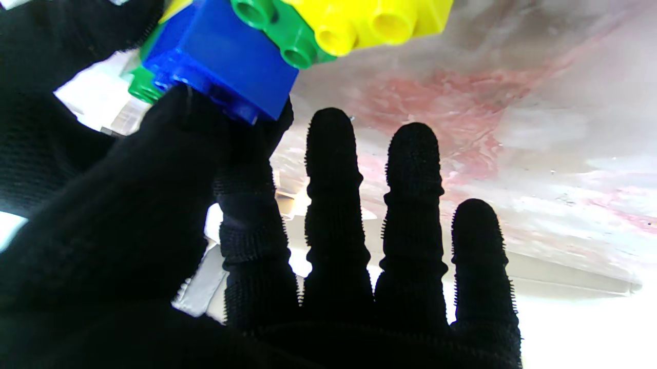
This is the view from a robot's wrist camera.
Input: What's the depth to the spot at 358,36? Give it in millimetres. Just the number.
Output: 65
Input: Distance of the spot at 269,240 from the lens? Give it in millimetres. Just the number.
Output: 119
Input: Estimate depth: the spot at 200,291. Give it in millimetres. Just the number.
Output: 698
